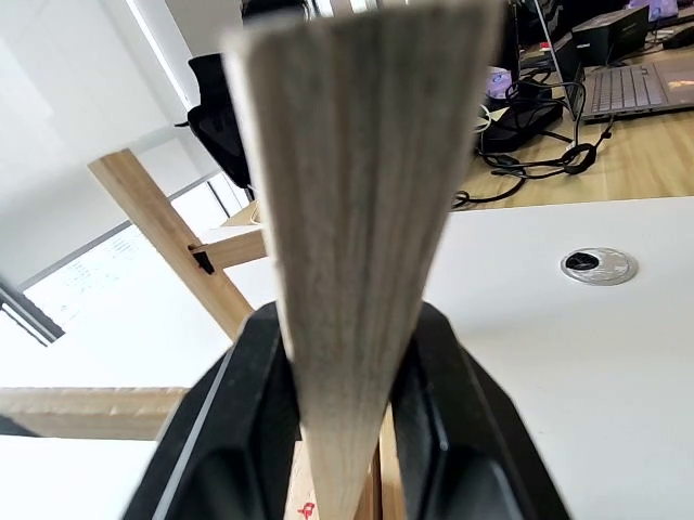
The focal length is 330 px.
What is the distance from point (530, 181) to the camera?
0.495 m

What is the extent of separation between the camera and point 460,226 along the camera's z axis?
43.9cm

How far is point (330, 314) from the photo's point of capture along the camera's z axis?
6.3 centimetres

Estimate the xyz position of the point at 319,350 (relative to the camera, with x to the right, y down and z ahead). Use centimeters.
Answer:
(-0.5, 1.4, 6.6)

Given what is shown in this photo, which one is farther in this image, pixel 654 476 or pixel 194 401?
pixel 654 476

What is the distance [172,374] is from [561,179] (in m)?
0.573

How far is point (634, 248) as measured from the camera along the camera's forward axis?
1.037 ft

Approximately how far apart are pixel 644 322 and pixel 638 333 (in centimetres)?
1.4

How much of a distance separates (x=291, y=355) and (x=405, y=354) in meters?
0.024

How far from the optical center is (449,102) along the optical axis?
0.044 metres

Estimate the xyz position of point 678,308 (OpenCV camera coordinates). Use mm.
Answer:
(259, 23, 254)

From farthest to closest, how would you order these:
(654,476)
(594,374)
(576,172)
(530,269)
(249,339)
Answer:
(576,172), (530,269), (594,374), (654,476), (249,339)

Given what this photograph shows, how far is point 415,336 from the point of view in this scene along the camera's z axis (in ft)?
0.226

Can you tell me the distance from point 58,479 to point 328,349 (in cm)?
41.0

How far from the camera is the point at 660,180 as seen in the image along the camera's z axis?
0.399m

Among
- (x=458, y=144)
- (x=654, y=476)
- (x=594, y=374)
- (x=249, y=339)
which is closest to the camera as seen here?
(x=458, y=144)

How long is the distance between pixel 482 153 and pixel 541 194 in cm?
19.8

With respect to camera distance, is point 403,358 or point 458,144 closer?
point 458,144

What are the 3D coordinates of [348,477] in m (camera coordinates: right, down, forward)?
(0.001, 0.062, 0.103)

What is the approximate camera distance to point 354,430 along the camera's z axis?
0.082 metres

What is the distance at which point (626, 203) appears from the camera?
0.373m

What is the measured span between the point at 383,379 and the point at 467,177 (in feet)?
1.874
